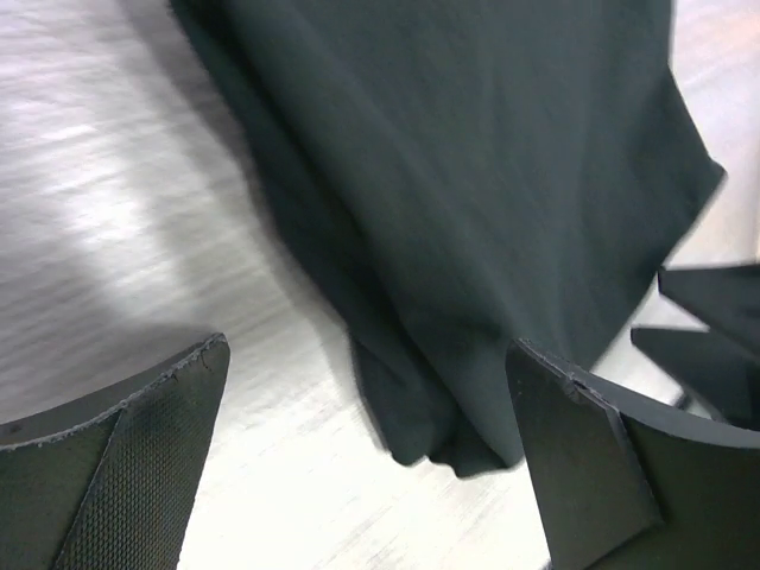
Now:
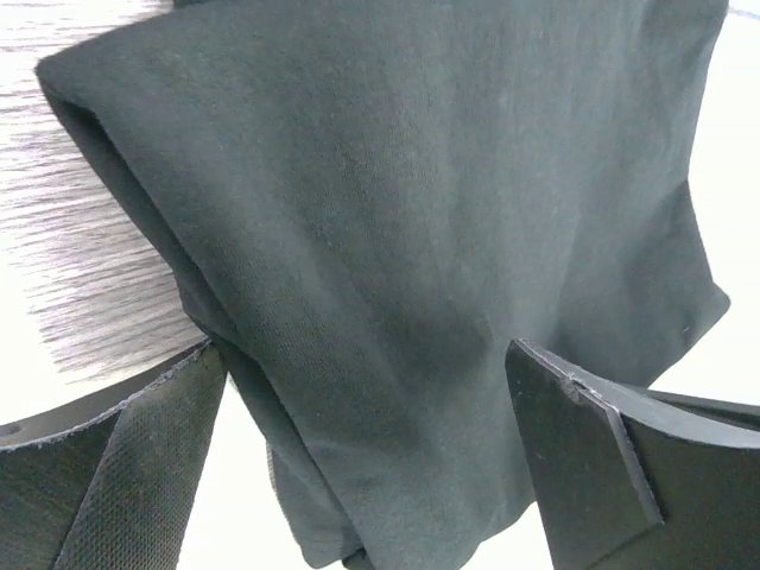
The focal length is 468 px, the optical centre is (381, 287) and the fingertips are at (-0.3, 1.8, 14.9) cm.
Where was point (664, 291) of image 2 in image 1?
[666, 172]
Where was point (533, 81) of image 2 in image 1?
out of view
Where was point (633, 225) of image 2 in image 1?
[631, 114]
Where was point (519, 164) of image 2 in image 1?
[539, 62]
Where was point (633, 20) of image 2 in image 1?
out of view
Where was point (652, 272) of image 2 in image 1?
[653, 156]
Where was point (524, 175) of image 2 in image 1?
[543, 72]
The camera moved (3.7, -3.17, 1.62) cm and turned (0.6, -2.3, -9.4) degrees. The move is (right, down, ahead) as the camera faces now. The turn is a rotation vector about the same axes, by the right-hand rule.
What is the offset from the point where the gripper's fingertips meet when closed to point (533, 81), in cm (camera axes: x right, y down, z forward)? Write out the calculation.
Same point in image 1: out of view, so can't triangulate
Estimated depth ~ 16.6 cm
Right of the camera = (x - centre x) * depth / focal length = (533 - 381) * 16.6 / 468 = 5.4 cm
Down from the camera = (y - centre y) * depth / focal length = (81 - 287) * 16.6 / 468 = -7.3 cm
Offset = (right, down, depth) - fingertips = (5.4, -7.3, 16.6) - (-0.3, 1.8, 14.9) = (5.7, -9.1, 1.7) cm
Between the fingers? no
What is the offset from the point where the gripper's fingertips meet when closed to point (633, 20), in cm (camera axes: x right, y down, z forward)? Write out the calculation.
Same point in image 1: out of view, so can't triangulate
Estimated depth ~ 19.7 cm
Right of the camera ~ 10.8 cm
Down from the camera ~ -11.4 cm
Offset = (right, down, depth) - fingertips = (10.8, -11.4, 19.7) - (-0.3, 1.8, 14.9) = (11.1, -13.2, 4.8) cm
Between the fingers? no
